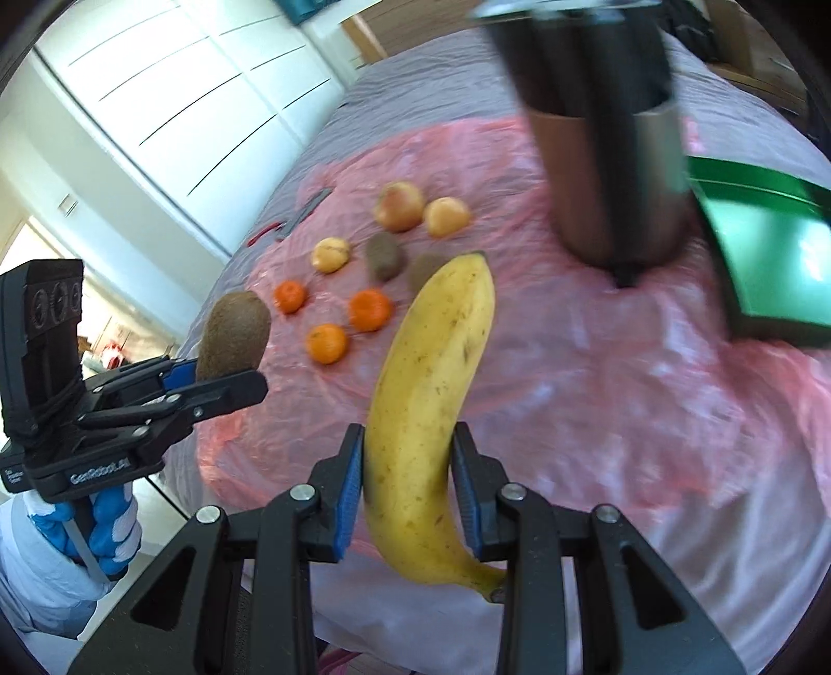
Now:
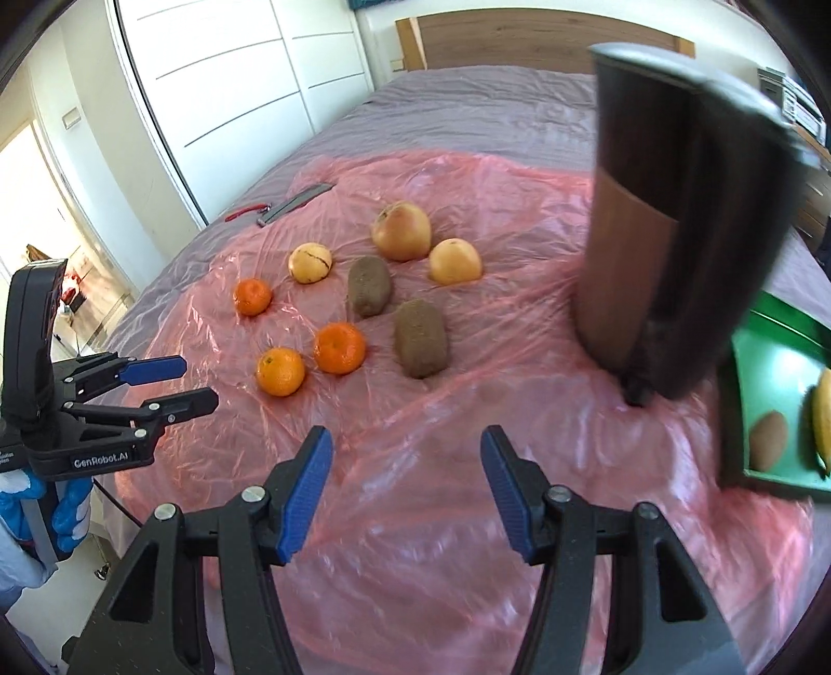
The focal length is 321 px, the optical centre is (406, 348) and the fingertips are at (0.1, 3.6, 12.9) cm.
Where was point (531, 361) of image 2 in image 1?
[523, 273]
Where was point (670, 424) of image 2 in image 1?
[658, 294]
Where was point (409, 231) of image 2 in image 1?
[404, 204]
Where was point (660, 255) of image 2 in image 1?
[586, 151]
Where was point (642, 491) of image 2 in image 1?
[642, 353]
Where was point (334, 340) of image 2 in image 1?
[362, 304]
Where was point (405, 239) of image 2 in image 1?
[403, 211]
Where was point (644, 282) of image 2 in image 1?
[586, 177]
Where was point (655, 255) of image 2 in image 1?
[582, 153]
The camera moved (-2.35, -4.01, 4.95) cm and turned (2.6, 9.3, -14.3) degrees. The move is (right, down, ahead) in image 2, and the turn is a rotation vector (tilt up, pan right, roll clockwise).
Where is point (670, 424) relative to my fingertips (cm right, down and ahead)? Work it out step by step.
Same point in image 1: (658, 294)
Lens distortion: too large to triangulate
Estimated depth ≈ 16.1 cm
Right of the camera ≈ 18.4 cm
Down from the camera ≈ 5.3 cm
Offset = (right, down, depth) - fingertips = (18.4, 5.3, 16.1) - (0.1, 3.6, 12.9) = (18.3, 1.7, 3.2) cm
If I closed now, would that point be between the fingertips? no
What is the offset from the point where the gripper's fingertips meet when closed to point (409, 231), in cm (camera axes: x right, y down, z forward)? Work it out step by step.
Same point in image 1: (404, 204)
Lens distortion: too large to triangulate
Estimated depth ≈ 33.4 cm
Right of the camera ≈ 0.4 cm
Down from the camera ≈ -12.8 cm
Offset = (right, down, depth) - fingertips = (0.4, -12.8, 33.4) - (0.1, 3.6, 12.9) = (0.3, -16.4, 20.5) cm
If I closed now, would that point be between the fingertips? no
